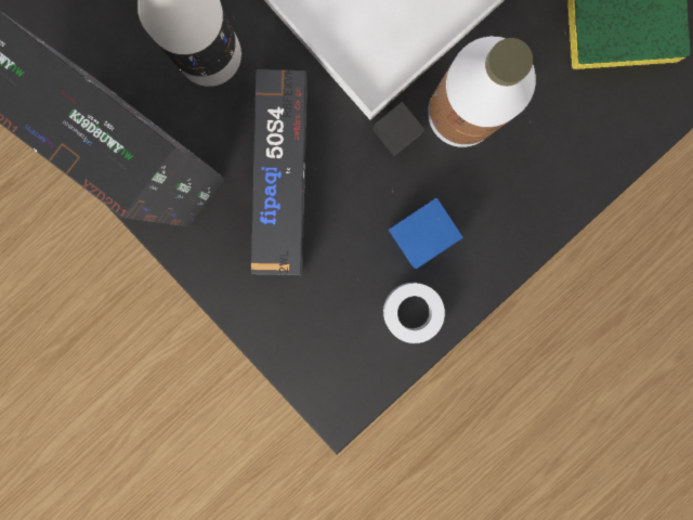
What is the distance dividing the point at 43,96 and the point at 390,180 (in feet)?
1.063

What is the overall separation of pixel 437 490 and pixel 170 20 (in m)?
1.338

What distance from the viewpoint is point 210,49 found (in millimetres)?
594

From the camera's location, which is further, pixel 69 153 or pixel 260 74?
pixel 260 74

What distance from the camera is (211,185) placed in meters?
0.668

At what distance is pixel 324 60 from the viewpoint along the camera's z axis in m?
0.684

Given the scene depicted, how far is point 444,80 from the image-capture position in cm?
60.0

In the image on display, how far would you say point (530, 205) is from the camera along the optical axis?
2.314 ft

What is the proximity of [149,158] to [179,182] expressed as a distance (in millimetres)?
72

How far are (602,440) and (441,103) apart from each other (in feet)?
4.094

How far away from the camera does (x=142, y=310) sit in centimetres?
162.7

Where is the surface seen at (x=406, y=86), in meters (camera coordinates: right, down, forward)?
(0.055, -0.160, 0.691)

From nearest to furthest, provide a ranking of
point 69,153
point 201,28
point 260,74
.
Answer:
point 69,153 < point 201,28 < point 260,74

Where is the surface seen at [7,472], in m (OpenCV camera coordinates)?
(-0.736, 0.461, 1.628)

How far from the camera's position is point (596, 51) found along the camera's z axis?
67.9 centimetres

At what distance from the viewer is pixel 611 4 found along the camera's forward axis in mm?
678

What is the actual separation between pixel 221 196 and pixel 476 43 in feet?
0.906

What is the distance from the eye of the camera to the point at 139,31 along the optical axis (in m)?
0.698

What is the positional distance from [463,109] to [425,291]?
18.6 centimetres

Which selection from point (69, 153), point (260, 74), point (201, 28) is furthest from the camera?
point (260, 74)

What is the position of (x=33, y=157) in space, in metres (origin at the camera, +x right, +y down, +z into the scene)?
(-0.676, -0.221, 1.618)

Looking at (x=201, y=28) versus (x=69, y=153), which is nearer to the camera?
(x=69, y=153)
